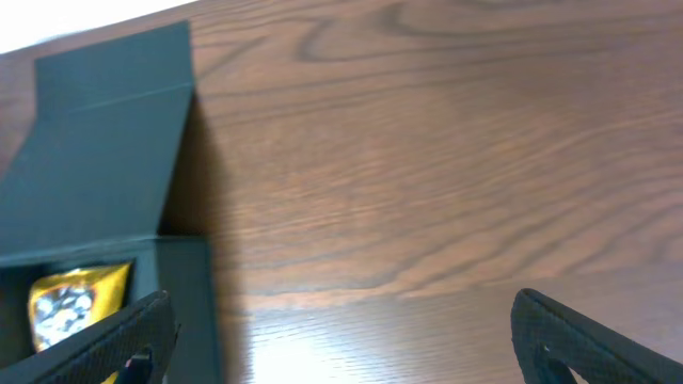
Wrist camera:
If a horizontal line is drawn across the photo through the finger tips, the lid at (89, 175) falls above it.
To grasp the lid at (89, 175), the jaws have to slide left.
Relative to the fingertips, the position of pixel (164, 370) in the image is lower.
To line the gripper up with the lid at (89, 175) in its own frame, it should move 9.5 in left and 2.1 in down.
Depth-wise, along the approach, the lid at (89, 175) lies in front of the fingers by 9.1 in.
